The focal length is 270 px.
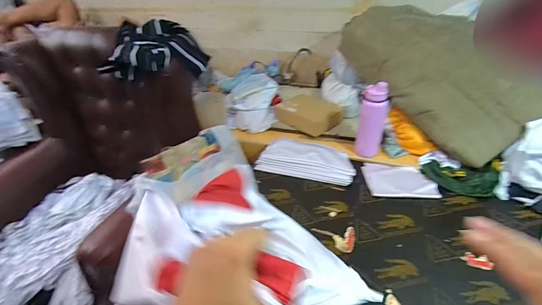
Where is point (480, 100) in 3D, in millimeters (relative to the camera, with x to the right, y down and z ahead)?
(733, -181, 948)

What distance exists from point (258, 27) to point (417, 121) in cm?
112.4

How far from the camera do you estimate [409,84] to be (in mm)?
1037

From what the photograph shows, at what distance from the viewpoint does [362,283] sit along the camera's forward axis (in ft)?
2.23

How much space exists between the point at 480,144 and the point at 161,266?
42.68 inches

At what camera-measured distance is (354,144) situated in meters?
1.10

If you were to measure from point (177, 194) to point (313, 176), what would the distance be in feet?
1.61

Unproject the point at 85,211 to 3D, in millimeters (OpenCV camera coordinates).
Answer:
(-793, 251, 1160)

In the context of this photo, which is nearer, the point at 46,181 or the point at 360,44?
the point at 360,44

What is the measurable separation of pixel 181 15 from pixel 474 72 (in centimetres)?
180.7

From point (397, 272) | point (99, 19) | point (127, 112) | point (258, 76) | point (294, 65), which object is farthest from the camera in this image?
point (99, 19)

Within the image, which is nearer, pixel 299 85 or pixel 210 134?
pixel 210 134

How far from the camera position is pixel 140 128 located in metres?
1.17

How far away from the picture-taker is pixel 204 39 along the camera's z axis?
1839 millimetres

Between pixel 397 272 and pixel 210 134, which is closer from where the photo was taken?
pixel 397 272

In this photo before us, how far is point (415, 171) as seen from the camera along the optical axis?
1.03 metres

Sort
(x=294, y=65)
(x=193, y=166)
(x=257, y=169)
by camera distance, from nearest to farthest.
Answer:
(x=193, y=166) < (x=257, y=169) < (x=294, y=65)

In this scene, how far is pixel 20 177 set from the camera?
4.330 ft

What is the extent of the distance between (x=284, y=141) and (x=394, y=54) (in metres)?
0.56

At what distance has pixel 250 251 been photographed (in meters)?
0.30

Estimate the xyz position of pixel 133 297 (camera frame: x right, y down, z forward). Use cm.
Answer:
(-29.3, 30.9, 57.9)

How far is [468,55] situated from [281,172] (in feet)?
2.63

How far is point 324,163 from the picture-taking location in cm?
106.8
